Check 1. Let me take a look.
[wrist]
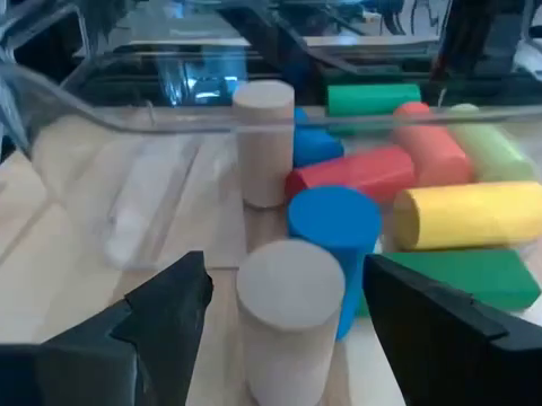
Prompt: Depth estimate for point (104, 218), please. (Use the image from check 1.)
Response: It's 20.7 cm away.

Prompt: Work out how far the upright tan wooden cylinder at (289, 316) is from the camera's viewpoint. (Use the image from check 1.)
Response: Roughly 9.4 cm.

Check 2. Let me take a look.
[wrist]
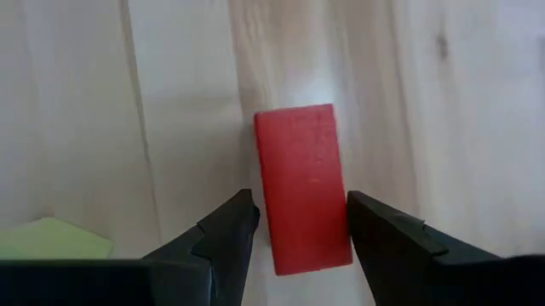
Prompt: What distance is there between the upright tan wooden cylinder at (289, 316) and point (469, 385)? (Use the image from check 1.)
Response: The distance is about 4.2 cm.

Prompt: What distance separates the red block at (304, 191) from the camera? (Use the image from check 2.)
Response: Estimated at 9.9 cm.

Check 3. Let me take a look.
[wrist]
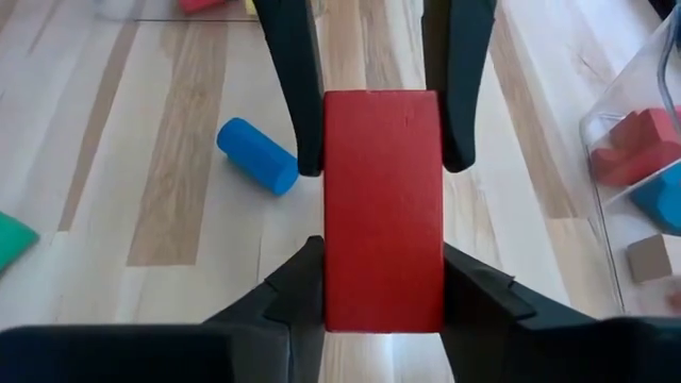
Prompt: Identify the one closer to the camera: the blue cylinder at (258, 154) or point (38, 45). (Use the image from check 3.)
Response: It looks like the blue cylinder at (258, 154) is nearer.

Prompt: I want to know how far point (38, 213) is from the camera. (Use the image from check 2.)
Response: About 12.0 cm.

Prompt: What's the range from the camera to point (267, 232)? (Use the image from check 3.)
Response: 25.2 cm, roughly.

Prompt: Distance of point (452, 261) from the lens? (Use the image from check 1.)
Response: I'd estimate 16.1 cm.

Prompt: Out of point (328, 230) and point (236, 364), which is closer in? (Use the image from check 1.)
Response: Point (328, 230), by the look of it.

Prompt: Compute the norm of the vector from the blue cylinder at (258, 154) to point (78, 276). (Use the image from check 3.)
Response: Roughly 14.3 cm in a straight line.

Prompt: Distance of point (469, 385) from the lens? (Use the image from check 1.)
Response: 6.4 cm.

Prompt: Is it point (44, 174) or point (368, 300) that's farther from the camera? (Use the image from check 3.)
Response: point (44, 174)

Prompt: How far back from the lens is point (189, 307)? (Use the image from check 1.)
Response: Point (189, 307) sits about 8.4 cm away.

